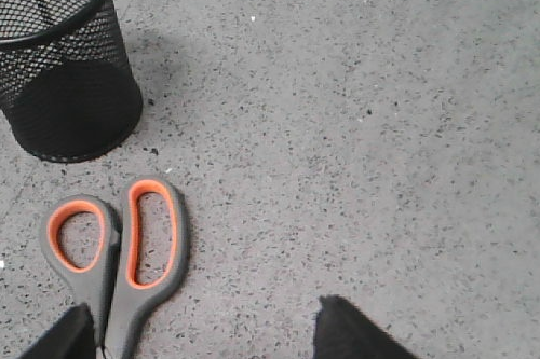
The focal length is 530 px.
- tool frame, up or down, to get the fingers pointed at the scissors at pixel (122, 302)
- Down.
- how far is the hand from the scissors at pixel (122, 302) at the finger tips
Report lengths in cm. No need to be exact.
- Roughly 15cm.
